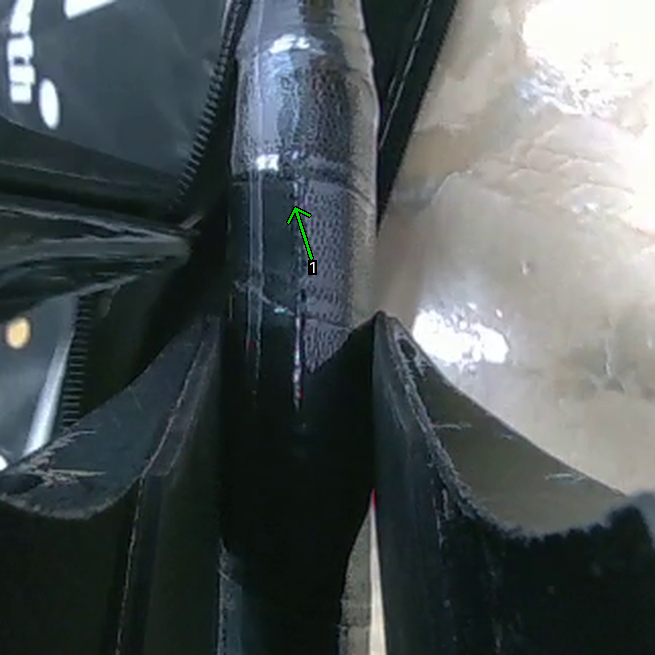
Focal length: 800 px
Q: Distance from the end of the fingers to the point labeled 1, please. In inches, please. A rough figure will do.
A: Around 1 inch, I'd say.
